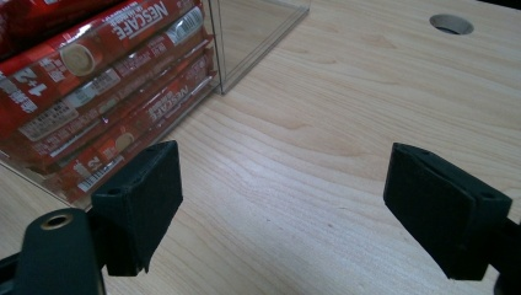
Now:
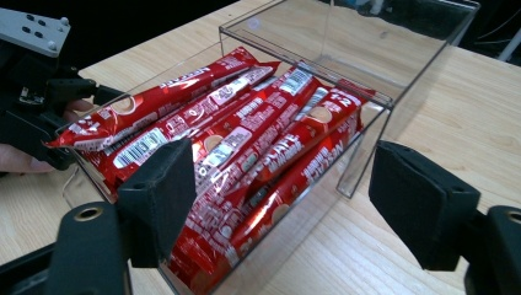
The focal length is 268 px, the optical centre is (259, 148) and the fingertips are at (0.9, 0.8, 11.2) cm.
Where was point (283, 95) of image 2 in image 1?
out of view
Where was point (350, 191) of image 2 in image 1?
[222, 87]
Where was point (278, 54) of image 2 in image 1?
out of view
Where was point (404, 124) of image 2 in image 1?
[284, 33]
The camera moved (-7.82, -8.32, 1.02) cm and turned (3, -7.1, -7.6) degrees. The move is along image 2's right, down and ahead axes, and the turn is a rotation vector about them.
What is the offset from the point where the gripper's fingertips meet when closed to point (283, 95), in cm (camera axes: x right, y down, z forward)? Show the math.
Match in image 1: out of view, so can't triangulate
Depth: about 17.6 cm
Right of the camera = (x - centre x) * depth / focal length = (283 - 259) * 17.6 / 268 = 1.6 cm
Down from the camera = (y - centre y) * depth / focal length = (95 - 148) * 17.6 / 268 = -3.5 cm
Offset = (right, down, depth) - fingertips = (1.6, -3.5, 17.6) - (0.9, 0.8, 11.2) = (0.7, -4.3, 6.4) cm
Between the fingers? no
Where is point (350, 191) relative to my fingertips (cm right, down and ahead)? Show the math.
Match in image 1: (222, 87)
Lens distortion: small
Corrected for the turn = (222, 87) rotated by (-3, 7.1, 7.6) degrees = (263, 100)
Parallax in y = 100 - 191 = -91 px
Pixels from centre = 100 - 148 = -48 px
Depth = (focal length * move down - pixels from centre * move ahead) / parallax = (268 * (-8.32) - (-48) * 1.02) / (-91) = (-2229.76 - (-48.96)) / (-91) = -2180.8 / (-91) = 24.0 cm
Right of the camera = (x - centre x) * depth / focal length = (350 - 259) * 24.0 / 268 = 8.1 cm
Down from the camera = (y - centre y) * depth / focal length = (191 - 148) * 24.0 / 268 = 3.9 cm
Offset = (right, down, depth) - fingertips = (8.1, 3.9, 24.0) - (0.9, 0.8, 11.2) = (7.2, 3.1, 12.8) cm
Between the fingers? no
